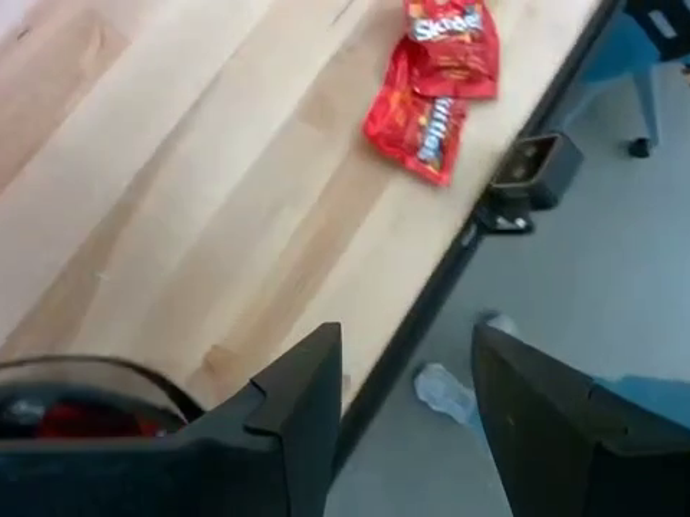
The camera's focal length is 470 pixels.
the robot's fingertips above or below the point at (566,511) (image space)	above
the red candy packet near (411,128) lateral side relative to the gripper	right
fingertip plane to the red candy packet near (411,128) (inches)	9
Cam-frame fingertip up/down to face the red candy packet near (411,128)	up
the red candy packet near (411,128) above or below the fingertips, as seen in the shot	above
